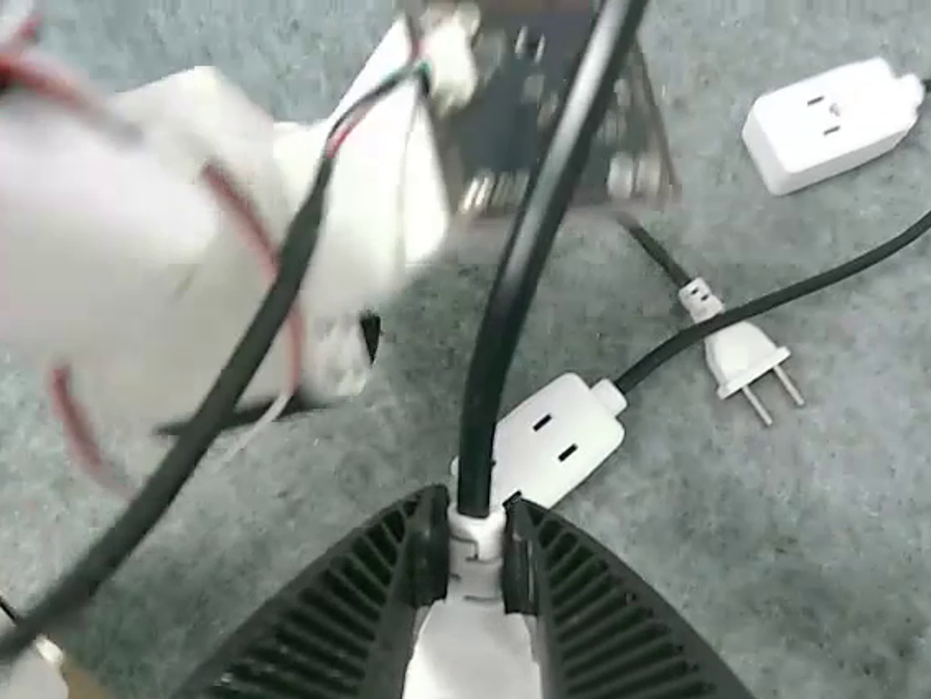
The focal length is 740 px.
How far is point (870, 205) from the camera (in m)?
0.26
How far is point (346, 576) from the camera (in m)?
0.10
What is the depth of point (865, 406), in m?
0.25
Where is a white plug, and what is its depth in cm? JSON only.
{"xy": [819, 127], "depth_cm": 24.8}
